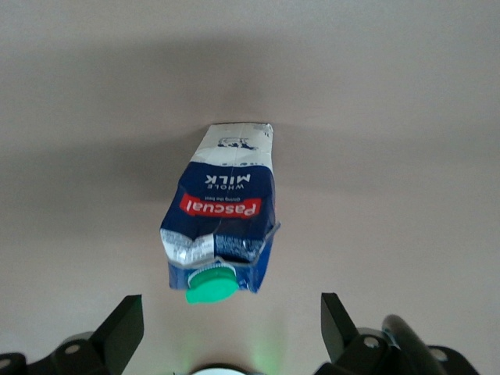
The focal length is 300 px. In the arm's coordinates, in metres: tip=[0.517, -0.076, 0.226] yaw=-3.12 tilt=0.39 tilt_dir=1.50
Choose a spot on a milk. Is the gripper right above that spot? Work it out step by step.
Milk: at (223, 226)
Spot straight below the gripper: (235, 263)
Offset right in the picture ≈ -0.008 m
Offset up in the picture ≈ 0.019 m
Picture right, in the arm's axes = (cos(yaw), sin(yaw)) = (cos(-3.12), sin(-3.12)) = (-1.000, -0.022)
Picture up, in the arm's axes = (-sin(yaw), cos(yaw)) = (0.022, -1.000)
Move = offset right · picture right + offset up · picture up = -0.008 · (-1.000, -0.022) + 0.019 · (0.022, -1.000) = (0.008, -0.019) m
New position = tip + move = (0.517, -0.076) + (0.008, -0.019) = (0.525, -0.095) m
Distance to move = √(0.008² + (-0.019)²) = 0.021 m
Lined up (within 0.02 m)? 0.021 ≥ 0.02, so no
